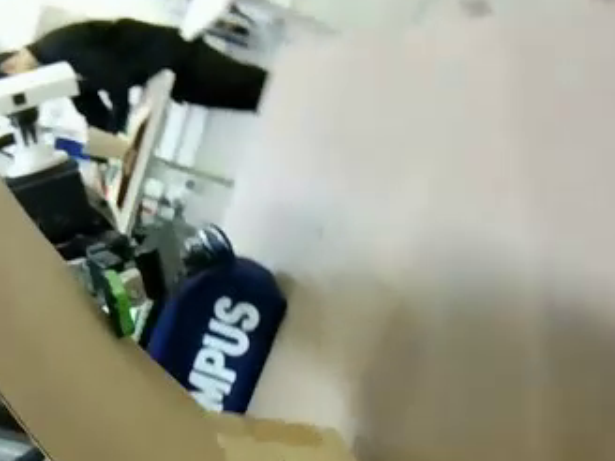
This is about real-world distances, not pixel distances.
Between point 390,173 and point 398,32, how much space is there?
0.130 meters

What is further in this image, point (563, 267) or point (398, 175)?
point (398, 175)

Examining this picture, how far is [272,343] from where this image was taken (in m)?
0.571

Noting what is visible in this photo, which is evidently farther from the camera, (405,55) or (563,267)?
(405,55)

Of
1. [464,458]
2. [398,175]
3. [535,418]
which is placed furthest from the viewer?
[398,175]

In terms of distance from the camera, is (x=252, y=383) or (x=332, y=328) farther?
(x=252, y=383)

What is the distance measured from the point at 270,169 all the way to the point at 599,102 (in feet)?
1.566

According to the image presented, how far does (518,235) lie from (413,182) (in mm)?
124

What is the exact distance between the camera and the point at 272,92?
826mm

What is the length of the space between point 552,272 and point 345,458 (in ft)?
0.536

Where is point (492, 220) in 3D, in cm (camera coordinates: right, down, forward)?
(9.5, -0.7, 34.2)

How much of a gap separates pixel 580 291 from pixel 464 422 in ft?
0.288

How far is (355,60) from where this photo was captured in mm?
585

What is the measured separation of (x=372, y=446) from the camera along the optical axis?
1.233 feet

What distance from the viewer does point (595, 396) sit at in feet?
0.795

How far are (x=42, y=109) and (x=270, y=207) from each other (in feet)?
1.052

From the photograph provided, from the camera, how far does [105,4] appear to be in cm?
545.3

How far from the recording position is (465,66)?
1.342 ft

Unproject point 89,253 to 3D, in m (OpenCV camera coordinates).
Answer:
(-0.121, 0.012, 0.366)

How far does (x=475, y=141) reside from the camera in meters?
0.379

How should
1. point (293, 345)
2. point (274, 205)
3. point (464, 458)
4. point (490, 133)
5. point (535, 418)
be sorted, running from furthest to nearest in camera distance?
point (274, 205) > point (293, 345) > point (490, 133) > point (464, 458) > point (535, 418)

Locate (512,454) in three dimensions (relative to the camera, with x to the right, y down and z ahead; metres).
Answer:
(0.090, 0.092, 0.272)

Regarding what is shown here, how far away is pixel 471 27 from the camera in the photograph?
1.365 ft
